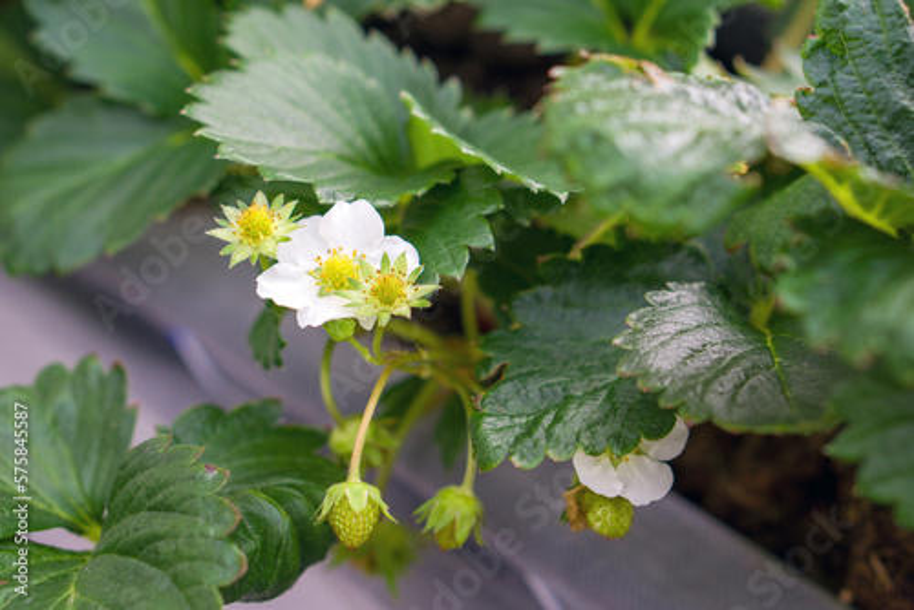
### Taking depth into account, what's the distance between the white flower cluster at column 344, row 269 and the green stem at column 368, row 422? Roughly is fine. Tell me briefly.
Roughly 0.03 m.

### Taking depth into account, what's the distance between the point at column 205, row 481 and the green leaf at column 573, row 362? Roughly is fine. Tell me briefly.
Roughly 0.08 m.

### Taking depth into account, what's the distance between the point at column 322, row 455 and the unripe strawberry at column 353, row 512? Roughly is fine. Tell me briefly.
Roughly 0.04 m.

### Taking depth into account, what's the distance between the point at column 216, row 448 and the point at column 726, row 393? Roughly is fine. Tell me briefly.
Roughly 0.12 m.

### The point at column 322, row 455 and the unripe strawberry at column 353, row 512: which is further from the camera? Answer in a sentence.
It would be the point at column 322, row 455.

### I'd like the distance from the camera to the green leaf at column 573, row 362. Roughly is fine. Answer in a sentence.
It's roughly 0.22 m from the lens.

